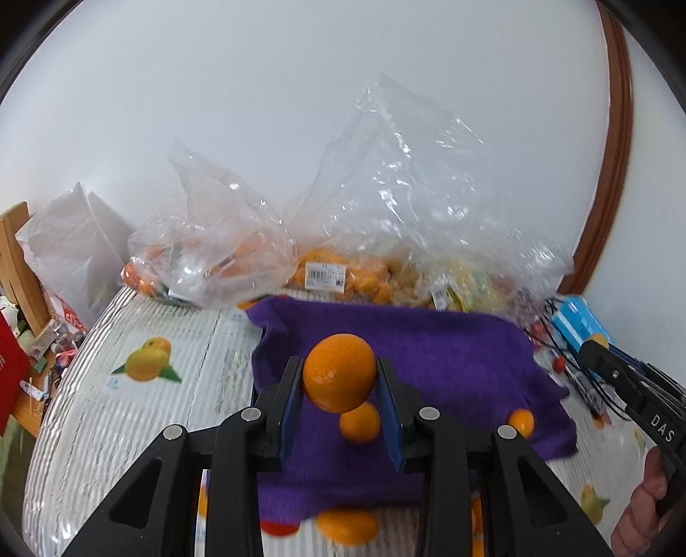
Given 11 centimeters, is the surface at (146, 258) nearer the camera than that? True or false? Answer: false
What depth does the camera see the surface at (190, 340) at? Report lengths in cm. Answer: 25.8
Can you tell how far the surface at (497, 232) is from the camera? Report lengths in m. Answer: 0.242
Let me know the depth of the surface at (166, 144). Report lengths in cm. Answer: 31.8
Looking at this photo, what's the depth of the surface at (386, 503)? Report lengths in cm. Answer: 14.0
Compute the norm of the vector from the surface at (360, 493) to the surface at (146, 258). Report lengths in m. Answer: 0.322
